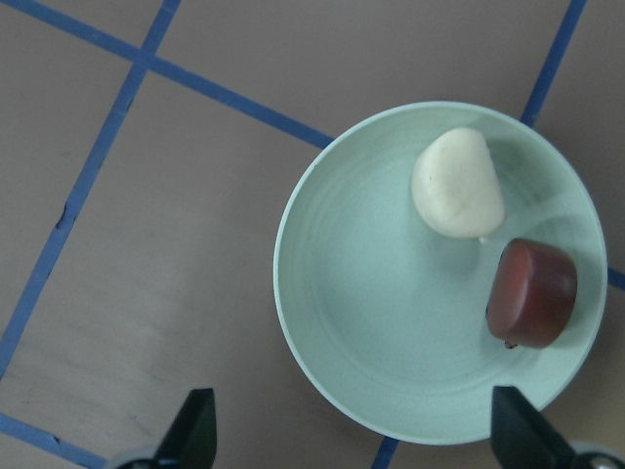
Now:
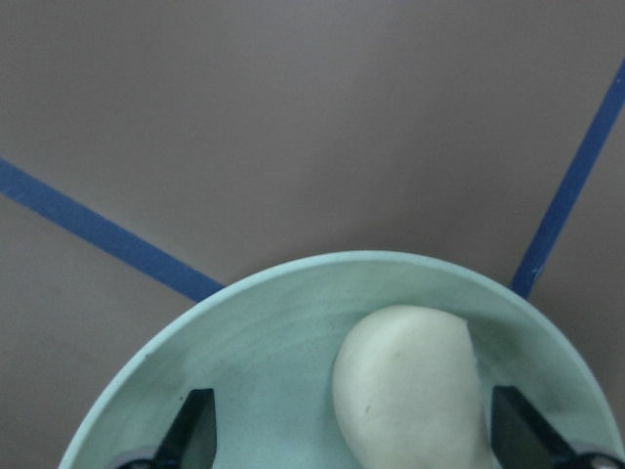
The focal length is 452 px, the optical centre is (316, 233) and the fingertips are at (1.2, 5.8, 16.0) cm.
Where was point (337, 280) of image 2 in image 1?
[406, 126]
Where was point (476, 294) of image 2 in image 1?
[491, 124]
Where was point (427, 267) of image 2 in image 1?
[458, 108]
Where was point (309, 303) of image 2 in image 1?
[392, 144]
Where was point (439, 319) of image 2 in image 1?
[467, 132]
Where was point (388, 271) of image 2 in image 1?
[436, 115]
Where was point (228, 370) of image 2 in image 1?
[352, 186]
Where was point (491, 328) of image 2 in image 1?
[504, 147]
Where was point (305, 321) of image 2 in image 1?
[391, 156]
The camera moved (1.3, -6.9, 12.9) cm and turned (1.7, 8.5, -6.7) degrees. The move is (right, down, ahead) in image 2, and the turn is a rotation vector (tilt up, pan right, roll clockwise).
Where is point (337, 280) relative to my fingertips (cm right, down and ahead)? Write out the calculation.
In image 1: (406, 126)
Lens distortion: small
Corrected for the turn = (406, 126) rotated by (-1.7, -8.5, 6.7) degrees = (348, 149)
Parallax in y = 149 − 280 = -131 px
Pixels from centre = 149 − 233 = -84 px
Depth = (focal length × move down − pixels from centre × move ahead) / parallax = (452 × (-6.9) − (-84) × 12.9) / (-131) = (-3118.8 − (-1083.6)) / (-131) = -2035.2 / (-131) = 15.5 cm
Right of the camera = (x − centre x) × depth / focal length = (337 − 316) × 15.5 / 452 = 0.7 cm
Down from the camera = (y − centre y) × depth / focal length = (280 − 233) × 15.5 / 452 = 1.6 cm
From the fingertips = (right, down, depth) − fingertips = (0.7, 1.6, 15.5) − (1.2, 5.8, 16.0) = (-0.5, -4.2, -0.5) cm
Between the fingers? no
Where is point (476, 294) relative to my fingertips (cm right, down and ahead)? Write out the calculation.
In image 1: (491, 124)
Lens distortion: small
Corrected for the turn = (491, 124) rotated by (-1.7, -8.5, 6.7) degrees = (427, 159)
Parallax in y = 159 − 294 = -135 px
Pixels from centre = 159 − 233 = -74 px
Depth = (focal length × move down − pixels from centre × move ahead) / parallax = (452 × (-6.9) − (-74) × 12.9) / (-135) = (-3118.8 − (-954.6)) / (-135) = -2164.2 / (-135) = 16.0 cm
Right of the camera = (x − centre x) × depth / focal length = (476 − 316) × 16.0 / 452 = 5.7 cm
Down from the camera = (y − centre y) × depth / focal length = (294 − 233) × 16.0 / 452 = 2.2 cm
From the fingertips = (right, down, depth) − fingertips = (5.7, 2.2, 16.0) − (1.2, 5.8, 16.0) = (4.5, -3.6, 0.0) cm
Between the fingers? no
